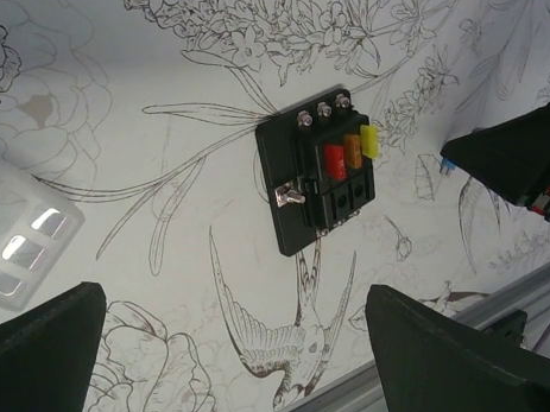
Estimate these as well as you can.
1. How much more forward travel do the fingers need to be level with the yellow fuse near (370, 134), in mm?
132 mm
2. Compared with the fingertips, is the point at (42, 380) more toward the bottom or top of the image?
bottom
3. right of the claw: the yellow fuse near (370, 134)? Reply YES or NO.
YES
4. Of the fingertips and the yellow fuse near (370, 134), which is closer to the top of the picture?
the yellow fuse near (370, 134)
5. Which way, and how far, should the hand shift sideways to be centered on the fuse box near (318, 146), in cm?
right 5.0 cm
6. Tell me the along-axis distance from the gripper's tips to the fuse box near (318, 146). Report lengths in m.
0.120 m
